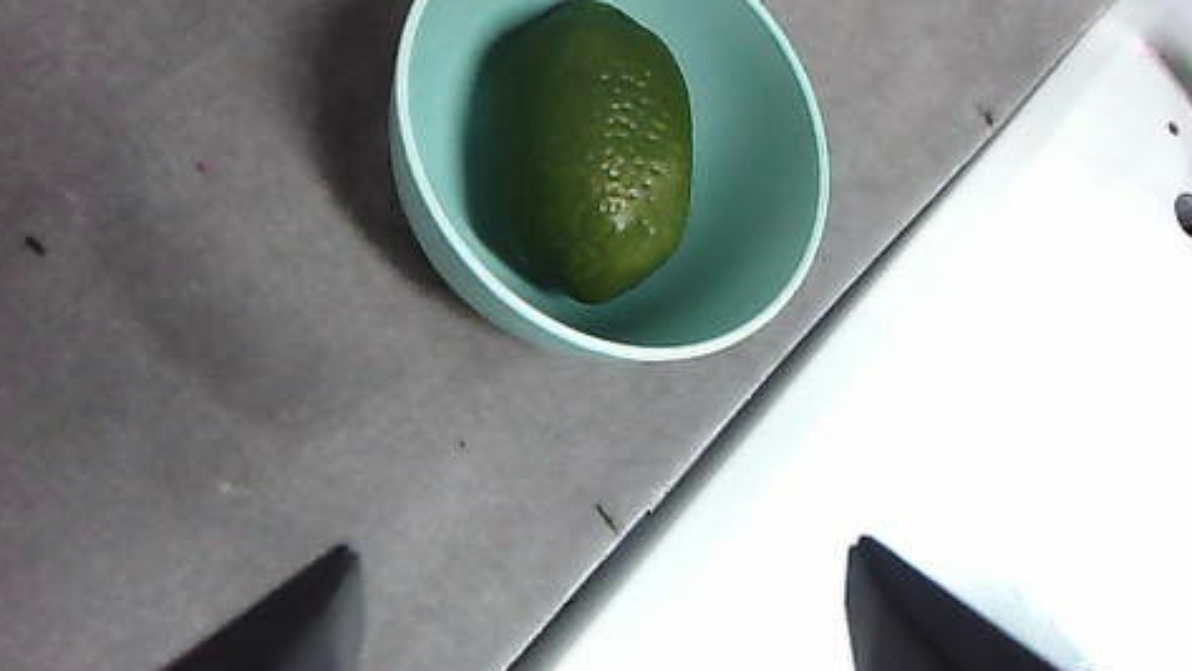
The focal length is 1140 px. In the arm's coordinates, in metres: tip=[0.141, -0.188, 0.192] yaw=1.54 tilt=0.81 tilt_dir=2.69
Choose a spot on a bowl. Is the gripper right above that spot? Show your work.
Bowl: pixel (759, 165)
Going straight down, the gripper lands at: (322, 666)
Error right in the picture: about 0.105 m
Error up in the picture: about 0.136 m
Picture right, in the arm's axes = (cos(yaw), sin(yaw)) = (cos(1.54), sin(1.54)) = (0.031, 1.000)
Picture up, in the arm's axes = (-sin(yaw), cos(yaw)) = (-1.000, 0.031)
Move = error right * picture right + error up * picture up = 0.105 * (0.031, 1.000) + 0.136 * (-1.000, 0.031) = (-0.133, 0.109) m
Target = tip + move = (0.141, -0.188) + (-0.133, 0.109) = (0.008, -0.079) m
Distance to move = sqrt((-0.133)^2 + 0.109^2) = 0.172 m
Lined up (within 0.02 m)? 0.172 >= 0.02, so no
